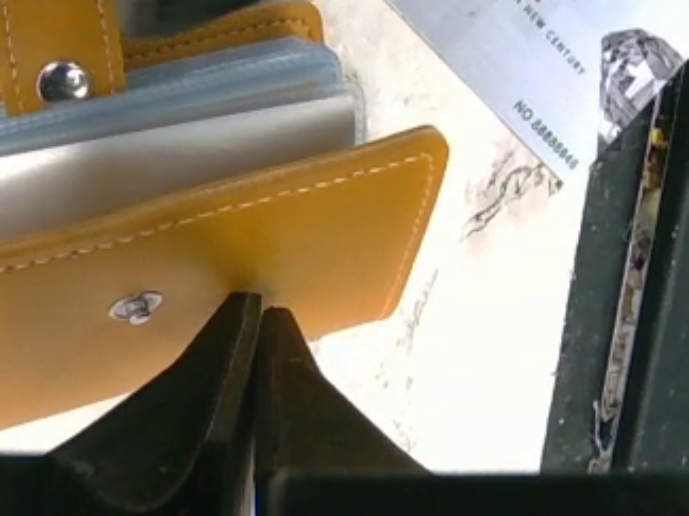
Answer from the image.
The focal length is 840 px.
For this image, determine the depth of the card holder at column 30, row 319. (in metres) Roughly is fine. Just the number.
0.13

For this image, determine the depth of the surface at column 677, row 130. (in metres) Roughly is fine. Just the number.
0.22

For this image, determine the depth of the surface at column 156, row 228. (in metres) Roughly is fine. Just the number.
0.13

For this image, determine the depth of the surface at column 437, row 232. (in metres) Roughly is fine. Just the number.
0.21

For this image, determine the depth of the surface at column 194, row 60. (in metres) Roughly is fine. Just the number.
0.16

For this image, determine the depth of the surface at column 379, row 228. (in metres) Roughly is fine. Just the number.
0.15

